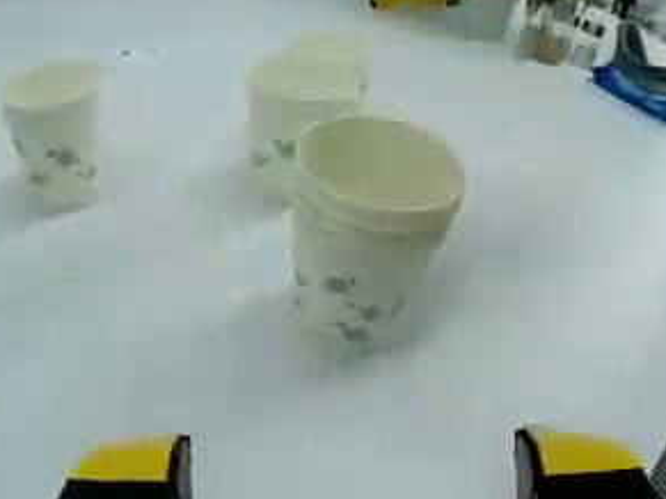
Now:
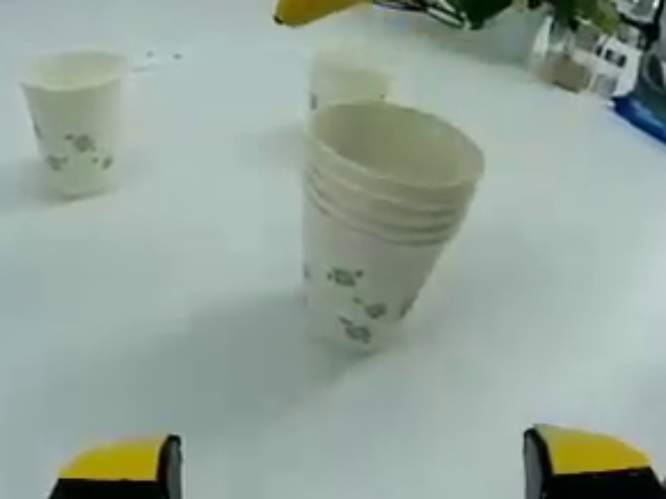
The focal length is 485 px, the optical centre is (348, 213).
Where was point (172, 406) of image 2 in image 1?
[172, 412]
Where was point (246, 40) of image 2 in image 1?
[220, 27]
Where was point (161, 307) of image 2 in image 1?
[157, 320]
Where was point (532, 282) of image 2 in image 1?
[519, 268]
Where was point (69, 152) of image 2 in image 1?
[52, 168]
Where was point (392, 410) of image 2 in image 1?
[390, 407]
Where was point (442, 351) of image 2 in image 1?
[435, 344]
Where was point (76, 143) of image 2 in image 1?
[58, 158]
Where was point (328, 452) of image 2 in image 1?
[331, 453]
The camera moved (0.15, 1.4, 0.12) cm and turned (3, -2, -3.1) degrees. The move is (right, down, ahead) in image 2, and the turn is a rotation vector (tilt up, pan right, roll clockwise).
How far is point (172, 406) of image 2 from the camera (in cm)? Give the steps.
Match in image 1: (172, 412)
Lens distortion: too large to triangulate
Depth by eye ≈ 19.4 cm
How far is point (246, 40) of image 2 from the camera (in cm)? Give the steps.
Match in image 1: (220, 27)
Lens distortion: too large to triangulate
Depth by eye ≈ 63.2 cm
